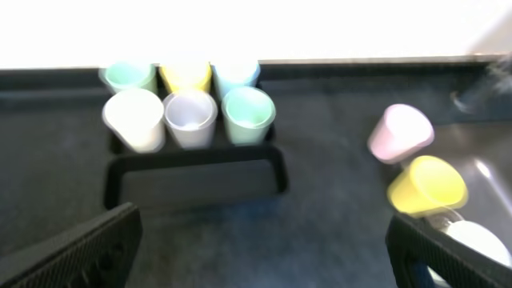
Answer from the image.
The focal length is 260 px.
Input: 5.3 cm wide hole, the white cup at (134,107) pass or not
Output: no
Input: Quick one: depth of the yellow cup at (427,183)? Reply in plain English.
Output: The z-distance from the camera to the yellow cup at (427,183) is 39.8 cm.
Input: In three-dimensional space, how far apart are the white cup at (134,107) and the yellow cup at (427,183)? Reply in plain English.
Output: The straight-line distance between the white cup at (134,107) and the yellow cup at (427,183) is 46.4 cm.
